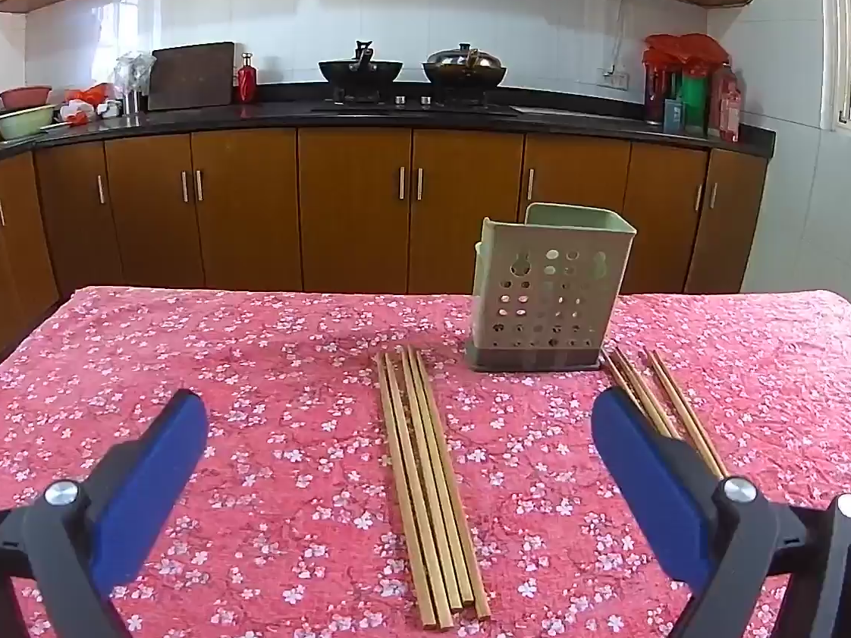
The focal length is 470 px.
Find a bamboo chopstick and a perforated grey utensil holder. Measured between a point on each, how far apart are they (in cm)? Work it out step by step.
Bamboo chopstick: at (427, 385), depth ~ 39.5 cm
Perforated grey utensil holder: at (549, 275), depth ~ 38.3 cm
Offset in the image plane ~ 14.0 cm
Depth offset = 39.5 - 38.3 = 1.2 cm
Straight-line distance = sqrt(offset in the image plane**2 + depth offset**2) = sqrt(14.0**2 + 1.2**2) = 14.1 cm
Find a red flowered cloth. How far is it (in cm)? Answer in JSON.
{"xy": [271, 604], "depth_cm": 19.8}
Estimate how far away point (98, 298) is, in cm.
50.0
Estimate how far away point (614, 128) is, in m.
1.534
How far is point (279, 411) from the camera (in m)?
0.356
